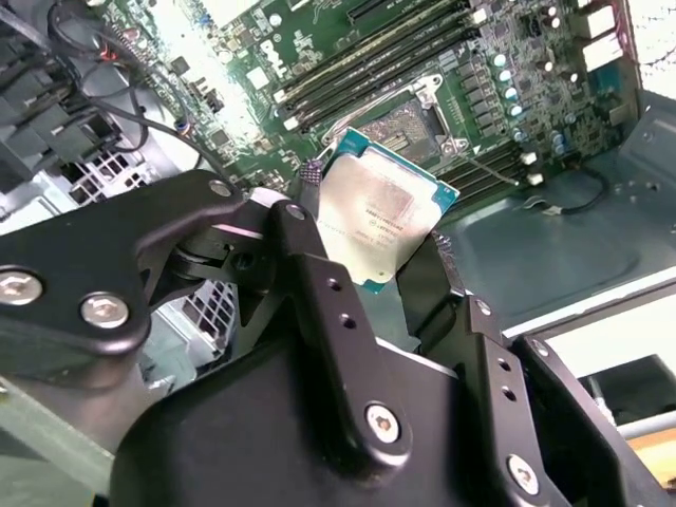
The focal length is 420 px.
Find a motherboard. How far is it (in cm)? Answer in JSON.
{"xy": [468, 87], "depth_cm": 31.0}
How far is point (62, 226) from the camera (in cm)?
7.2
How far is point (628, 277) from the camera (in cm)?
23.2
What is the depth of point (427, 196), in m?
0.141
